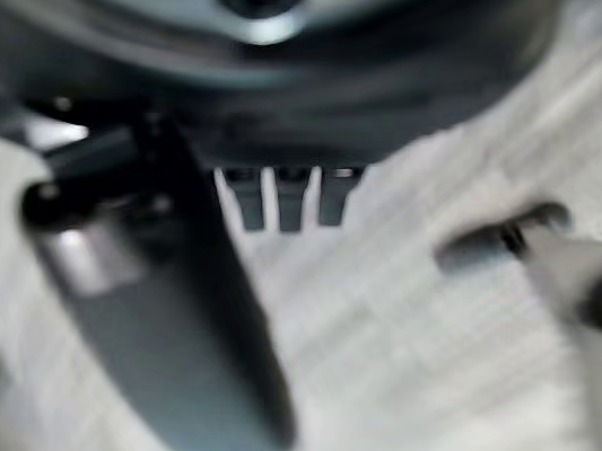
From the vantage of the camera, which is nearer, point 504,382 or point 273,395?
point 273,395

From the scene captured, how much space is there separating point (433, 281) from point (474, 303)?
78mm

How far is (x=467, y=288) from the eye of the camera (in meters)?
0.596

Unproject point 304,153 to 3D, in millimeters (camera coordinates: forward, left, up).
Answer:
(77, -1, 16)

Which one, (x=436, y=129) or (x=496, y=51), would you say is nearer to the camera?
(x=496, y=51)

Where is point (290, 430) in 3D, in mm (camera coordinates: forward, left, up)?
(72, 2, -45)

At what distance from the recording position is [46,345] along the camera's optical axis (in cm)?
102.4

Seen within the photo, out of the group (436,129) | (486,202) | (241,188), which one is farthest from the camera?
(486,202)

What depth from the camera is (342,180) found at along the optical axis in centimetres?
12.5

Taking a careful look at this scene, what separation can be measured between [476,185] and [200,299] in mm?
582

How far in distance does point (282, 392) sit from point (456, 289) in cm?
60.0

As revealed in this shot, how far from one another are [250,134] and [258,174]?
0.053m

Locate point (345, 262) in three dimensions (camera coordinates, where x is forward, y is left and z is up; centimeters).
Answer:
(64.4, -8.2, -7.0)

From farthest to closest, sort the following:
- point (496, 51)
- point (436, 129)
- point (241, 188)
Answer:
point (241, 188), point (436, 129), point (496, 51)

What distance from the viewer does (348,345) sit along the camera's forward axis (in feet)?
2.255

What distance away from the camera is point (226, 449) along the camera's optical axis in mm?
62

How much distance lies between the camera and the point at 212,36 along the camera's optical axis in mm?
49

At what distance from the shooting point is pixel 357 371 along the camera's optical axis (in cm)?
69.6

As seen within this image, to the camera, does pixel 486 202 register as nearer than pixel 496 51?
No

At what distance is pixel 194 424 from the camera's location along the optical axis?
5.8 centimetres

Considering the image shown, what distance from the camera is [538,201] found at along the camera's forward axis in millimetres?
540

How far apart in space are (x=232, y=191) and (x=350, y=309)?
0.576m

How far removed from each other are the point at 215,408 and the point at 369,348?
0.671 metres
